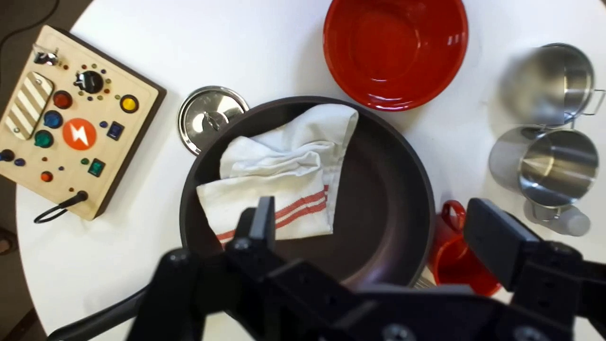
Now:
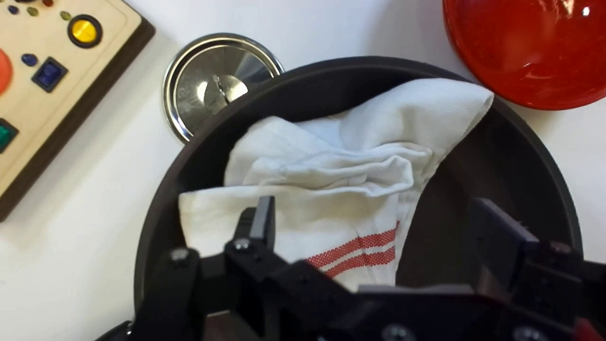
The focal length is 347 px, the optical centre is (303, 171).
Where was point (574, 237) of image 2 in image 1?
[426, 184]
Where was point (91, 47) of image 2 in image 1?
[134, 112]
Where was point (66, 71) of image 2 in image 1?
[123, 127]
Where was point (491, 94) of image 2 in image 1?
[356, 111]
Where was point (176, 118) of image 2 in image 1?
[188, 141]
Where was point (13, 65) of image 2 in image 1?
[96, 128]
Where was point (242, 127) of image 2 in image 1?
[225, 144]
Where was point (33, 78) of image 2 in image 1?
[107, 134]
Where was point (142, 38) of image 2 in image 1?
[160, 100]
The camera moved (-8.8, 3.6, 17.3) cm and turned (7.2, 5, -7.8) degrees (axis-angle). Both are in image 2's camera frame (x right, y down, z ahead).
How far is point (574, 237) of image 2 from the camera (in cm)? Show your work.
In image 1: (426, 184)
Lens distortion: small
With the camera's turn undone = (426, 184) rotated by (-7.2, -5, 7.8) degrees = (389, 242)
Shift in x = 389 - 574 = -185 px
Pixels from centre = 389 - 303 = 86 px
Depth = (focal length * move right - pixels from centre * move ahead) / shift = (347 * (-8.8) - 86 * 17.3) / (-185) = (-3053.6 - 1487.8) / (-185) = -4541.4 / (-185) = 24.5 cm
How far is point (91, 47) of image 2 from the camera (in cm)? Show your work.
In image 1: (134, 112)
Lens distortion: small
With the camera's turn undone = (134, 112) rotated by (-7.2, -5, 7.8) degrees = (105, 129)
Shift in y = 129 - 47 = 82 px
Pixels from centre = 129 - 171 = -42 px
Depth = (focal length * move down - pixels from centre * move ahead) / shift = (347 * 3.6 - (-42) * 17.3) / 82 = (1249.2 - (-726.6)) / 82 = 1975.8 / 82 = 24.1 cm
